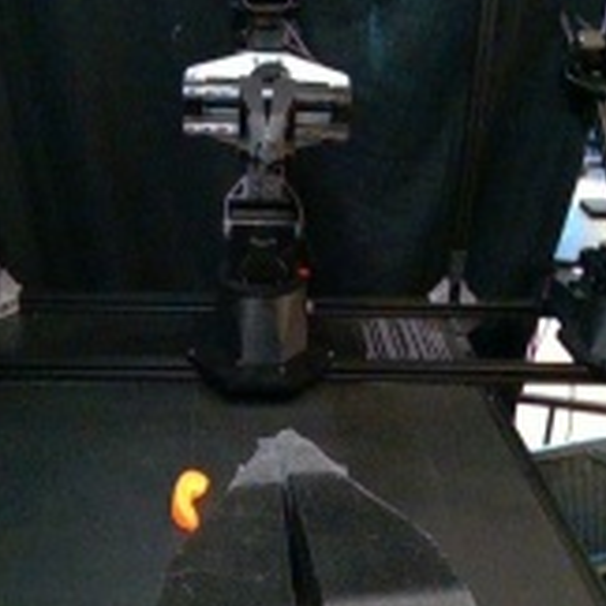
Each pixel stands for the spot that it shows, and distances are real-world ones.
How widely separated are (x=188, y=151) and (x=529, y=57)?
0.62m

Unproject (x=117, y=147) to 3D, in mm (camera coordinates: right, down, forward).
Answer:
(-334, -209, 1043)

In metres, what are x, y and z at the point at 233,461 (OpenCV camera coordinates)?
(-0.086, 0.146, 0.710)

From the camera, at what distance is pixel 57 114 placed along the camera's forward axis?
1.02 m

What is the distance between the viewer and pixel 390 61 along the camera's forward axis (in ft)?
3.41

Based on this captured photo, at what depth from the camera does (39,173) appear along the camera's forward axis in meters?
1.04

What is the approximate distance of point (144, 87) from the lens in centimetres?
102.1

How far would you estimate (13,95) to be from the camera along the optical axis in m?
1.00

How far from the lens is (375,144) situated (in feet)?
3.53

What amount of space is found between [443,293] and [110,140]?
0.66 metres

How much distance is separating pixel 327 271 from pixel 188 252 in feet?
0.87

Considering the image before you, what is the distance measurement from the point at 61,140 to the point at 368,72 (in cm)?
55.1

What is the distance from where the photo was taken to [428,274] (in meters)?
1.14

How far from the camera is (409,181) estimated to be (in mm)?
1100

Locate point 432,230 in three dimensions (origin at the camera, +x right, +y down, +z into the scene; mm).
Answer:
(240, -101, 1123)

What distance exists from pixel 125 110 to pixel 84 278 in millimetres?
255

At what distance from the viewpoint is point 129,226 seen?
1081 mm

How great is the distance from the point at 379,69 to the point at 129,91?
438 millimetres
